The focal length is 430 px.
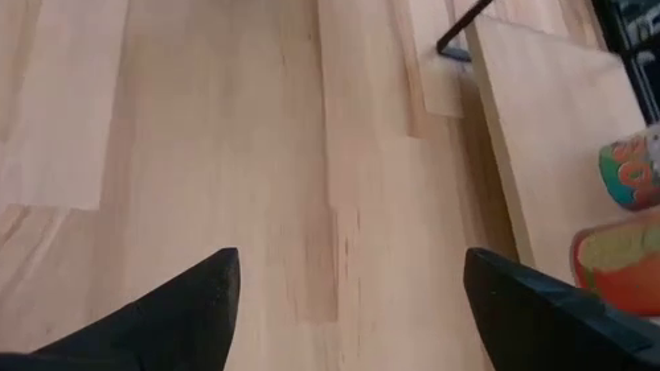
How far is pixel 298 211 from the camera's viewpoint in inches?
10.98

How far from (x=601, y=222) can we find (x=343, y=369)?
230 millimetres

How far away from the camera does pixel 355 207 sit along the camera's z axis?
0.979 feet

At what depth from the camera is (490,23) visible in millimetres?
362

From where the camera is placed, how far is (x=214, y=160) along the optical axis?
26.7cm

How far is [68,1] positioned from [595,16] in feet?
1.909

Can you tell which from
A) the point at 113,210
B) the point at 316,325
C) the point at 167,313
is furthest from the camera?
the point at 316,325

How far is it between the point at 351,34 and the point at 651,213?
248 mm

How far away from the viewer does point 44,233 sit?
214mm

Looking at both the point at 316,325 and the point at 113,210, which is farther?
the point at 316,325

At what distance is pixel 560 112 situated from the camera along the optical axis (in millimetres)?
360

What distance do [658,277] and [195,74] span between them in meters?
0.312

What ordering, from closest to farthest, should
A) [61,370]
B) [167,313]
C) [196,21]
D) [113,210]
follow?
[61,370] → [167,313] → [113,210] → [196,21]

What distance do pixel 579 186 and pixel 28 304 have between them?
370mm

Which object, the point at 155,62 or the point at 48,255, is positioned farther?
the point at 155,62

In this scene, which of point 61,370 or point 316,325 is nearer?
point 61,370

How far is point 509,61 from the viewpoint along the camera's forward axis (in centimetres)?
35.5

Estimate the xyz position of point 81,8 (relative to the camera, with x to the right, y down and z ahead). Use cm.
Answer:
(-15.6, -11.1, 26.4)

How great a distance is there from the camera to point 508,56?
0.357m

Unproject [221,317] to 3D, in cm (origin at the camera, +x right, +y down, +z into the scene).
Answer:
(-2.3, 2.8, 8.9)

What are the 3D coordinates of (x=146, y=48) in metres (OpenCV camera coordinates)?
(-0.119, -0.089, 0.274)

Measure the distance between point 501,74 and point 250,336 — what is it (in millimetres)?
272

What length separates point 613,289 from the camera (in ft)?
0.918
